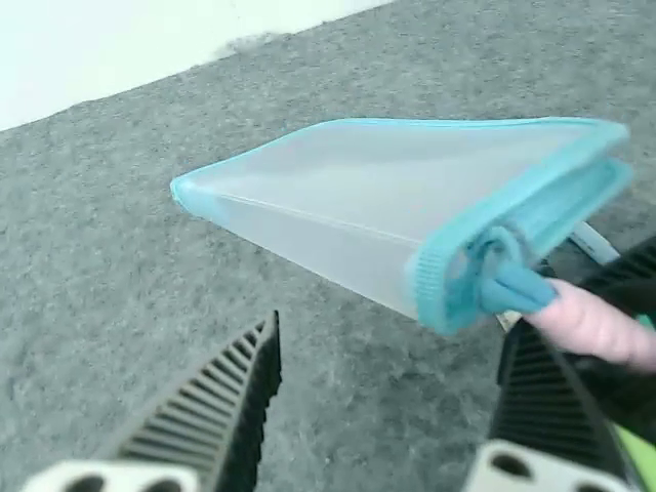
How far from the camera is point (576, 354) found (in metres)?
0.117

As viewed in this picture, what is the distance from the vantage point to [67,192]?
0.348 m

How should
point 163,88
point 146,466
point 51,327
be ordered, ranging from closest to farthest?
point 146,466
point 51,327
point 163,88

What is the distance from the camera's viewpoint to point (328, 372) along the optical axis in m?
0.237

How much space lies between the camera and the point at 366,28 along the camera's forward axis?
0.414 metres

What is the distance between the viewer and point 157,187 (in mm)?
337

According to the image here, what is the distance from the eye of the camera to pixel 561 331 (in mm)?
115

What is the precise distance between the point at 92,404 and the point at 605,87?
1.254 feet

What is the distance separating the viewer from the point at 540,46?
0.360m

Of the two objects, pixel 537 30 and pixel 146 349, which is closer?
pixel 146 349

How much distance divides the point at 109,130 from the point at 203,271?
0.181 m

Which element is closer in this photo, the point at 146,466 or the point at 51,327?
the point at 146,466

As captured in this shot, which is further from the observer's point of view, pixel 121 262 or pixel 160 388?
pixel 121 262

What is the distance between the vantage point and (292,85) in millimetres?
382

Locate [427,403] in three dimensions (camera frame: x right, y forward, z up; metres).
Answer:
(0.048, 0.221, -0.074)

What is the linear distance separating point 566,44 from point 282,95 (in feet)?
0.734

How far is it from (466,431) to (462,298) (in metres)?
0.113

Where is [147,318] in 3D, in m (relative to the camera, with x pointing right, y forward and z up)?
(-0.106, 0.274, -0.042)

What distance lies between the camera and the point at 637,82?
1.057 feet

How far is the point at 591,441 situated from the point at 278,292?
0.208m

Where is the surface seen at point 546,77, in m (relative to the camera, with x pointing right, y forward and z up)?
(0.161, 0.339, 0.124)

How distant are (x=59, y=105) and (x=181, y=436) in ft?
1.372

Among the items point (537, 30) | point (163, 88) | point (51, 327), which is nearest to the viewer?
point (51, 327)
